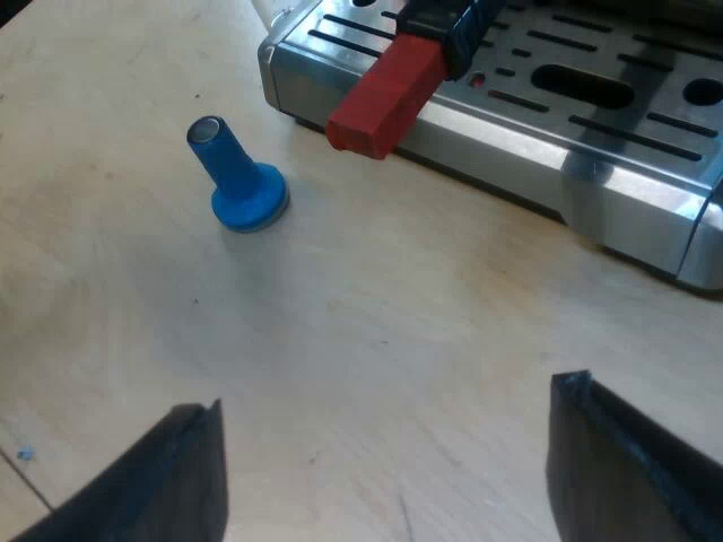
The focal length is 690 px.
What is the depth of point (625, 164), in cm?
32.6
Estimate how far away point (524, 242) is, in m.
0.387
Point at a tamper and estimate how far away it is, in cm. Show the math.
Location: (235, 181)
Endpoints: (220, 117), (261, 228)
Span in pixels = √((261 - 220)² + (228 - 117)²) = 118 px
Real span ≈ 7.4 cm
Distance = focal length · real span / span in pixels = 690 · 7.4 / 118 = 43.3 cm
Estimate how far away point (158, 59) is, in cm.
58.0
